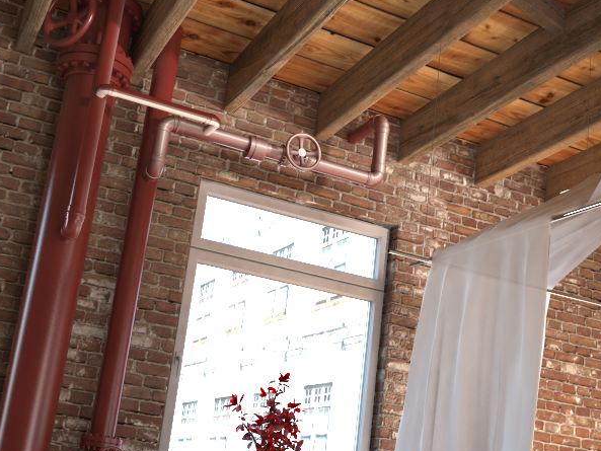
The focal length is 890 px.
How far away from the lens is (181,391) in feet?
15.6

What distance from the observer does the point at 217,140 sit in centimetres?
464

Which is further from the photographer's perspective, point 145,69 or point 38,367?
point 145,69

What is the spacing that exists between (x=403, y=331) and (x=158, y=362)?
1528 mm

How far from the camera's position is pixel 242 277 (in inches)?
199

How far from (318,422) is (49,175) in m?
2.03

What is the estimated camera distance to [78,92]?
14.6 feet

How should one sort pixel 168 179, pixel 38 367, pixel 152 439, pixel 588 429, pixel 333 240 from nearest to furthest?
pixel 38 367 → pixel 152 439 → pixel 168 179 → pixel 333 240 → pixel 588 429

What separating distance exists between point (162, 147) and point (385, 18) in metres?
1.31

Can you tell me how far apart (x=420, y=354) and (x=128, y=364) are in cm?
161

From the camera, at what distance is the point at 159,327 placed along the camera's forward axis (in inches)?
184

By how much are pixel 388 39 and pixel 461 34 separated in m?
0.63

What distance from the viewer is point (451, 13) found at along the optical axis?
4204mm

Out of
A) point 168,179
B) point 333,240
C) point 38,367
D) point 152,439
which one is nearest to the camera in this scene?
point 38,367

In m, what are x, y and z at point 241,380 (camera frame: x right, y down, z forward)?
(-0.32, 0.86, 4.91)

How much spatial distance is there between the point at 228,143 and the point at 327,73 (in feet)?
2.85

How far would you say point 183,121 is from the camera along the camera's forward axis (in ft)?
14.9

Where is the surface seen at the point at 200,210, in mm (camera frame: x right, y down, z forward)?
(-561, -84, 4995)

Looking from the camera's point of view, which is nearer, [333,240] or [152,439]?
[152,439]

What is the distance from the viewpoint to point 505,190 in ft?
19.4

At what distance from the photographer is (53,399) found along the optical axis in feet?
13.4

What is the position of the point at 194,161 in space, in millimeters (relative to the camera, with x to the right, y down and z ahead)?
(-592, -353, 4964)

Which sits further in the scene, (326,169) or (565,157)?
(565,157)
